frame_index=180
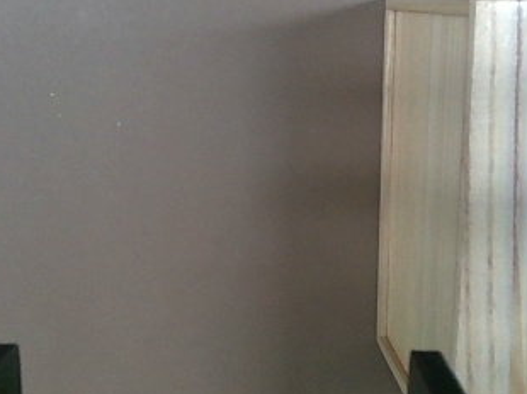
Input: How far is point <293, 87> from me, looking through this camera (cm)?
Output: 61.2 centimeters
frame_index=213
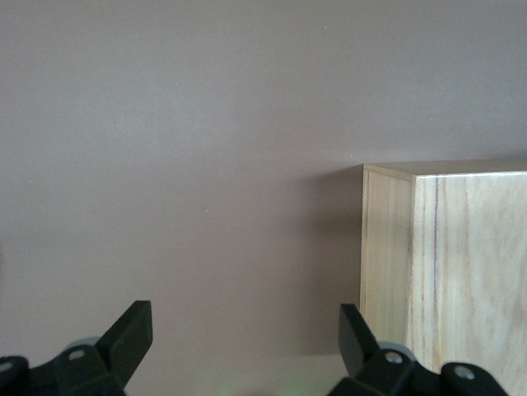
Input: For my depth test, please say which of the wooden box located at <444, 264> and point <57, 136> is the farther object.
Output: point <57, 136>
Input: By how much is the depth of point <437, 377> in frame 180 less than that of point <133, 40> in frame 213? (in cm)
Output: 43.3 centimeters
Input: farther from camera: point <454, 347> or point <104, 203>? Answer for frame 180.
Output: point <104, 203>
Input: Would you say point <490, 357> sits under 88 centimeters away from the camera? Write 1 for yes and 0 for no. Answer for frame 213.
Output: 1
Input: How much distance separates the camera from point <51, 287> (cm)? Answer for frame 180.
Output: 64.9 centimeters
